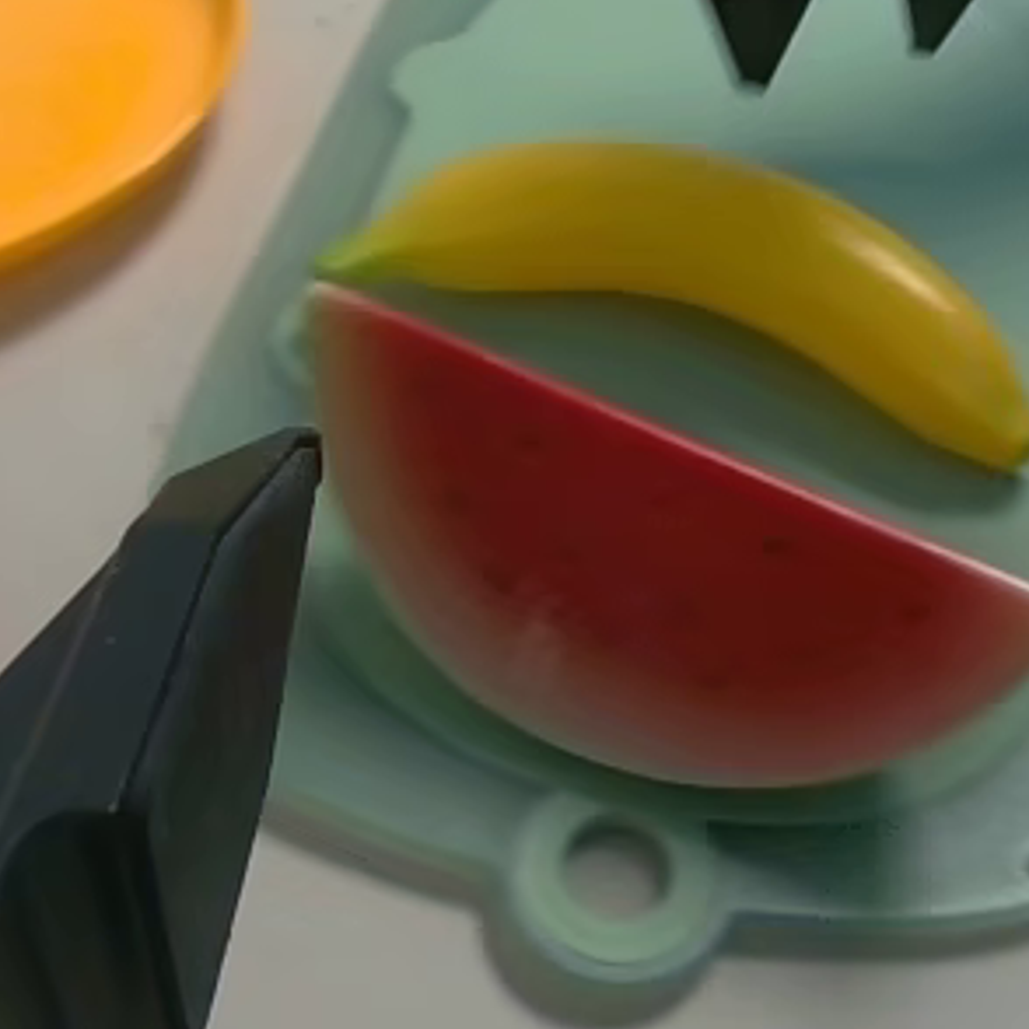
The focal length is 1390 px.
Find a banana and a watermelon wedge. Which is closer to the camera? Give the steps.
Banana: pixel (670, 222), depth ≈ 31.8 cm
Watermelon wedge: pixel (638, 596), depth ≈ 22.2 cm
Comparison: 22.2 < 31.8
Closer: watermelon wedge
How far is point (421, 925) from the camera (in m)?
0.237
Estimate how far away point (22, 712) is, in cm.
8.6
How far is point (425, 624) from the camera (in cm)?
24.0
